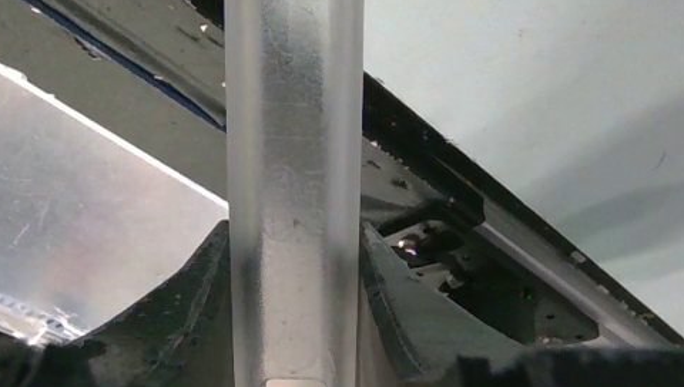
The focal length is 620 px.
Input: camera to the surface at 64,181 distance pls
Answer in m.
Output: 0.422 meters
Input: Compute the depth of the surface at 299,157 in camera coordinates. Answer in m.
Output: 0.113 meters
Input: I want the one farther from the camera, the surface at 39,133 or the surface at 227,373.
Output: the surface at 39,133
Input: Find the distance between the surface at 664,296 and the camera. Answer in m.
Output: 0.454 meters
